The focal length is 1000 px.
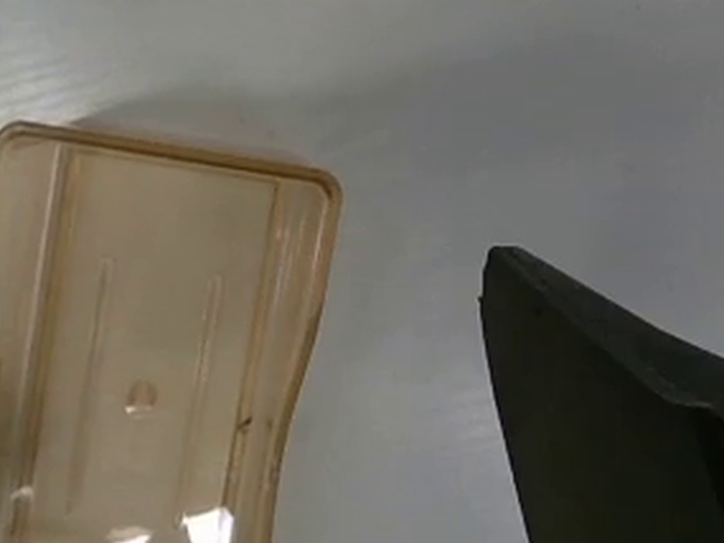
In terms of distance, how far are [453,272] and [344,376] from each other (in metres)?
0.044

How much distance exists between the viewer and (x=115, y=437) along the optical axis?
29.6 cm

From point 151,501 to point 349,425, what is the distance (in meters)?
0.063

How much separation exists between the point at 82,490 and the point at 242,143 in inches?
4.48

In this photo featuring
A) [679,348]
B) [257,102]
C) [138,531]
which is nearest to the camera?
[679,348]

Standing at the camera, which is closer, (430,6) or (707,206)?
(430,6)

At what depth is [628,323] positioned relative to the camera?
11.6cm

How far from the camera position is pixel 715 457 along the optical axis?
0.085 m

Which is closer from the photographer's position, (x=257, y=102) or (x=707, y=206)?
(x=257, y=102)

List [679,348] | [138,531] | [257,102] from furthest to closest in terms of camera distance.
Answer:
[138,531], [257,102], [679,348]

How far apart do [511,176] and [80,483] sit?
15.6cm

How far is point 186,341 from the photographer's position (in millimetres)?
294

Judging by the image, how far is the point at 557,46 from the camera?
0.956ft

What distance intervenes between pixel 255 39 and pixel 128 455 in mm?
128

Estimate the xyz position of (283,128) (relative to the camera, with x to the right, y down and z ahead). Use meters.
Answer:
(-0.023, -0.041, 0.285)

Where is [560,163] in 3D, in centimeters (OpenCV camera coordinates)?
(5.7, -3.2, 29.8)

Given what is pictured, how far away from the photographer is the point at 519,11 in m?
0.288

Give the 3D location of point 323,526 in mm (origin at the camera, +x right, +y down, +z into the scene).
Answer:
(-12, 75, 311)

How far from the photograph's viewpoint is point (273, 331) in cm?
29.7

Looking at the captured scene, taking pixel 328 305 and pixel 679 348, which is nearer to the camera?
pixel 679 348

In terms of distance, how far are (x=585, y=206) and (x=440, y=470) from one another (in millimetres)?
89

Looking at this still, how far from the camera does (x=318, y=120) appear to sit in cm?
28.6

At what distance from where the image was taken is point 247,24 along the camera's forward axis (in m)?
0.278
